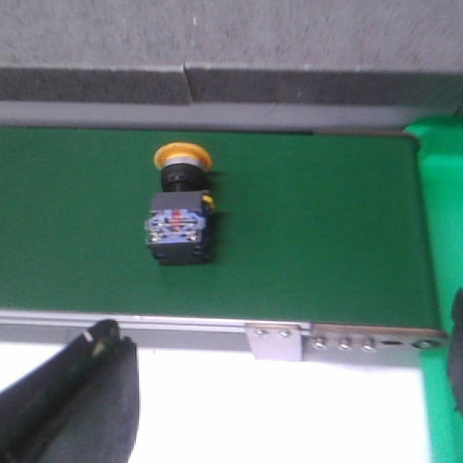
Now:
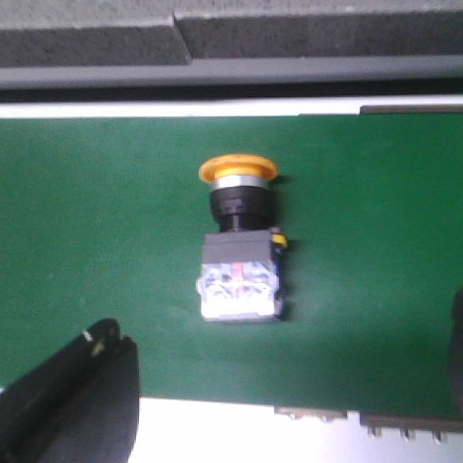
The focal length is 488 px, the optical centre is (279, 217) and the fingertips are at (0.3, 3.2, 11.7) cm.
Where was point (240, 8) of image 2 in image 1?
[232, 62]
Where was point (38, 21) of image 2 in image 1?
[84, 63]
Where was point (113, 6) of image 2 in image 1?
[141, 57]
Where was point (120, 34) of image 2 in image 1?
[143, 77]
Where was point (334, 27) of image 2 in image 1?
[296, 79]
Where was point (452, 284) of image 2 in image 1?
[361, 249]
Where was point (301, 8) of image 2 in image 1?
[274, 64]
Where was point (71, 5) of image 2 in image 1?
[109, 55]
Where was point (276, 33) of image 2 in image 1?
[255, 83]
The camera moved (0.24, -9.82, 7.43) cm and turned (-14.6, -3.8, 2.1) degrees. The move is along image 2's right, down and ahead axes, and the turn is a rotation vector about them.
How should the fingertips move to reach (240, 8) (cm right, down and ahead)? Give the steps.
Same point in image 1: (232, 62)
Lens distortion: small
Without the rotation = (232, 62) rotated by (14.6, 3.8, -2.1) degrees = (252, -88)
Disparity in y = -88 - 8 = -96 px
Pixels from centre = -88 - 217 = -305 px
Depth = (focal length · move down - pixels from centre · move ahead) / disparity = (488 · (-9.82) - (-305) · 7.43) / (-96) = (-4792.16 - (-2266.15)) / (-96) = -2526.01 / (-96) = 26.3 cm
Right of the camera ≈ -2.0 cm
Down from the camera ≈ -11.1 cm
Offset = (right, down, depth) - fingertips = (-2.0, -11.1, 26.3) - (0.3, 3.2, 11.7) = (-2.3, -14.3, 14.6) cm
Is that point where the fingertips would close? no
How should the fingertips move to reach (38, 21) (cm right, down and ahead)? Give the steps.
Same point in image 1: (84, 63)
Lens distortion: small
Without the rotation = (84, 63) rotated by (14.6, 3.8, -2.1) degrees = (91, -75)
Disparity in y = -75 - 21 = -96 px
Pixels from centre = -75 - 217 = -292 px
Depth = (focal length · move down - pixels from centre · move ahead) / disparity = (488 · (-9.82) - (-292) · 7.43) / (-96) = (-4792.16 - (-2169.56)) / (-96) = -2622.6 / (-96) = 27.3 cm
Right of the camera ≈ -13.3 cm
Down from the camera ≈ -10.8 cm
Offset = (right, down, depth) - fingertips = (-13.3, -10.8, 27.3) - (0.3, 3.2, 11.7) = (-13.6, -14.0, 15.6) cm
Is that point where the fingertips would close? no
